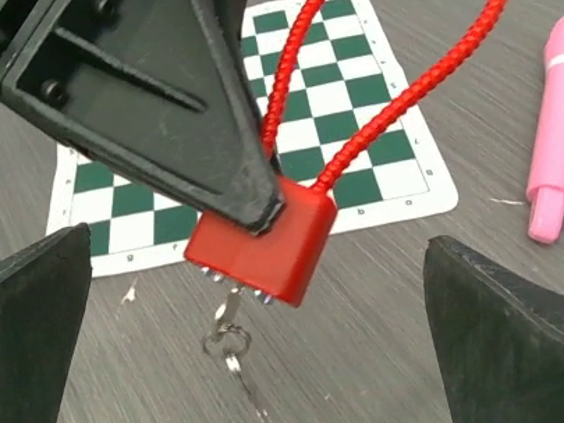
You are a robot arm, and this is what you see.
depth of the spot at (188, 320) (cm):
43.3
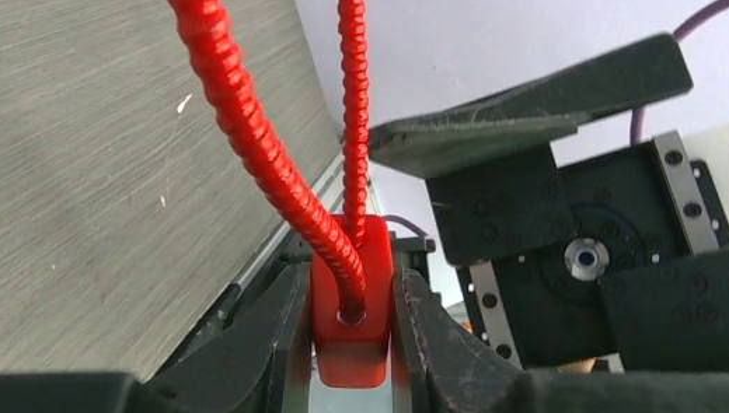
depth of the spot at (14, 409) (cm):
3.2
